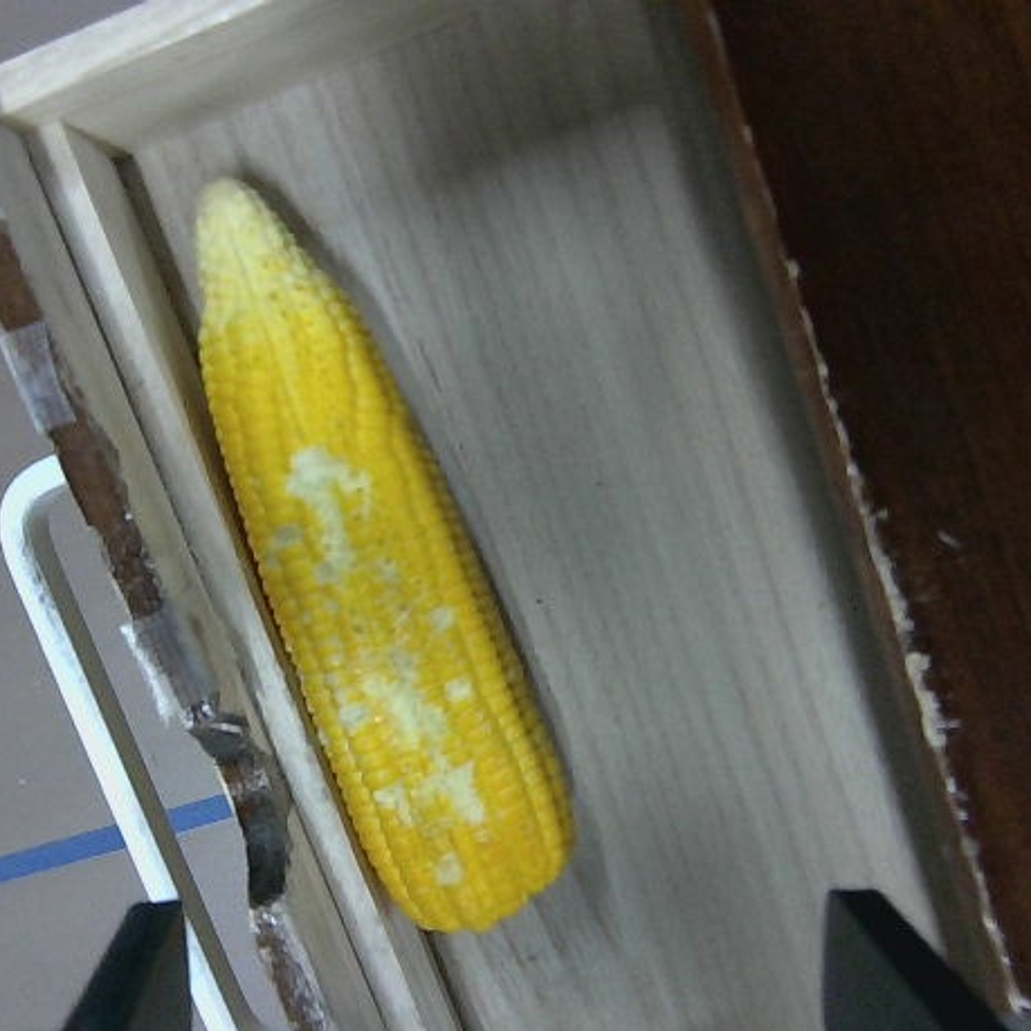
(1) How long is the corn @ x=434, y=735 at its longest point?
Solution: 178 mm
(2) What's the actual width across the corn @ x=434, y=735?
Solution: 46 mm
(3) Find the distance between the corn @ x=434, y=735 and the camera.
Solution: 229 mm
